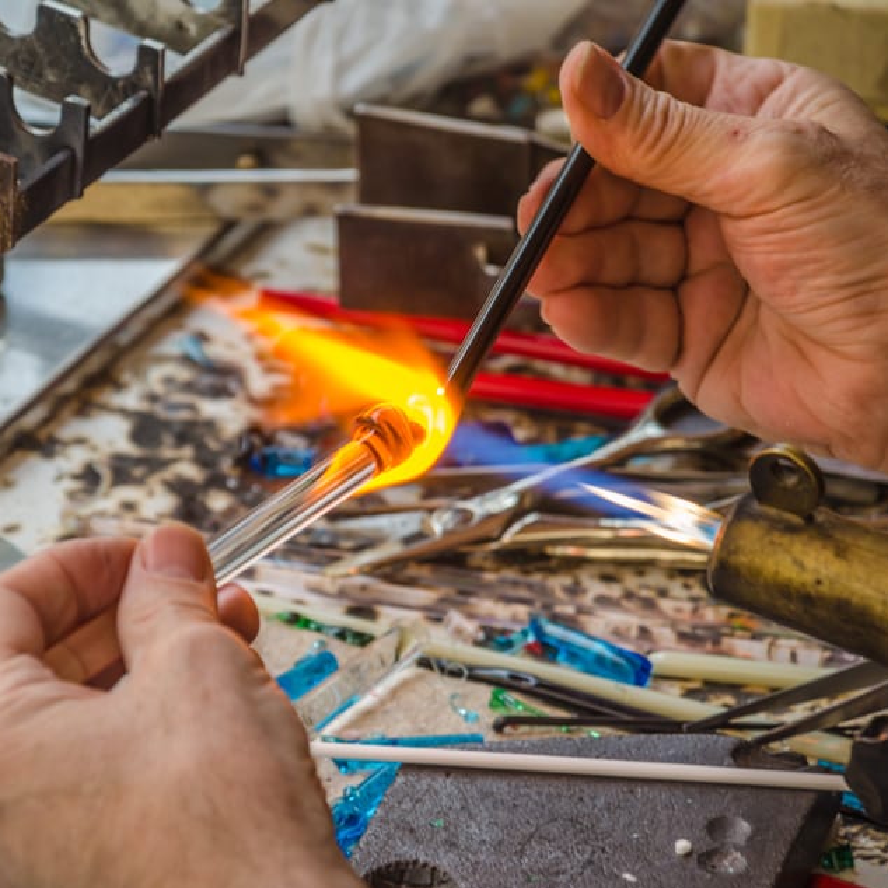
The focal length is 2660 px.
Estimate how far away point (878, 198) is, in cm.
77.2
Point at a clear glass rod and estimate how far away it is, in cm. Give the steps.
Location: (314, 492)
Opposite edges: (213, 567), (409, 419)
Apparent size = √((409 - 213)² + (567 - 419)²) = 246 px
Actual size ≈ 6.3 cm
Distance from the camera = focal length × actual size / apparent size = 2660 × 6.3 / 246 = 68.1 cm
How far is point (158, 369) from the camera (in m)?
0.984
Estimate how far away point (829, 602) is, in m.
0.667
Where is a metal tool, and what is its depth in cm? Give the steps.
Location: (516, 496)
Opposite edges: (334, 572), (734, 429)
Apparent size = √((734 - 334)² + (572 - 429)²) = 425 px
Actual size ≈ 14.0 cm
Distance from the camera = focal length × actual size / apparent size = 2660 × 14.0 / 425 = 87.6 cm
